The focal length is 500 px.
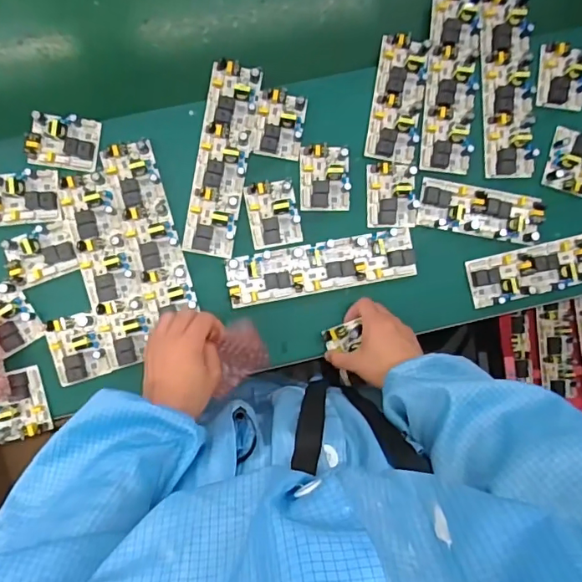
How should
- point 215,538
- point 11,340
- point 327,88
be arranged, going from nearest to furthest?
1. point 215,538
2. point 11,340
3. point 327,88

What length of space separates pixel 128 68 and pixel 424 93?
389mm

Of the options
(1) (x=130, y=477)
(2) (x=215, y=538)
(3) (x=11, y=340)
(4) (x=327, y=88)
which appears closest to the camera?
(2) (x=215, y=538)

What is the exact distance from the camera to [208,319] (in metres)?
0.54

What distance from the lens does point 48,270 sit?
0.61 meters

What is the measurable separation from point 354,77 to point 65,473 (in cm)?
57.7

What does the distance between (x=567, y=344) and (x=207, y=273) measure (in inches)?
27.99

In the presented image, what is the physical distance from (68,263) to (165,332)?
7.21 inches

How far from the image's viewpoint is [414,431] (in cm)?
48.5

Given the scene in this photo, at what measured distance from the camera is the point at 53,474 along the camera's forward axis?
45.3 centimetres

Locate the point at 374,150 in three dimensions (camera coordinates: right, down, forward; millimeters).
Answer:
(107, -181, 641)

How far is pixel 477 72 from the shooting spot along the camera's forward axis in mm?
658

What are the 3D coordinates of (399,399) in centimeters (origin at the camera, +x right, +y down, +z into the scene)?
(10.3, 10.3, 47.4)

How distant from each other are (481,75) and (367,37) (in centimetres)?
15.8

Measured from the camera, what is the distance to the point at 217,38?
65.1cm

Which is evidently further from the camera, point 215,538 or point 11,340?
point 11,340

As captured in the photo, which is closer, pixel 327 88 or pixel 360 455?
pixel 360 455

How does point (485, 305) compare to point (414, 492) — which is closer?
point (414, 492)

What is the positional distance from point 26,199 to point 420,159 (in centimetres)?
49.5

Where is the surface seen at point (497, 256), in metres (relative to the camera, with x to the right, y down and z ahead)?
(0.273, -0.046, 0.658)

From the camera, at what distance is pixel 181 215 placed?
0.63m

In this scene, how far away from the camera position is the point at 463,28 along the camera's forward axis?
2.148 ft

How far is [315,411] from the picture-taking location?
48.6 centimetres
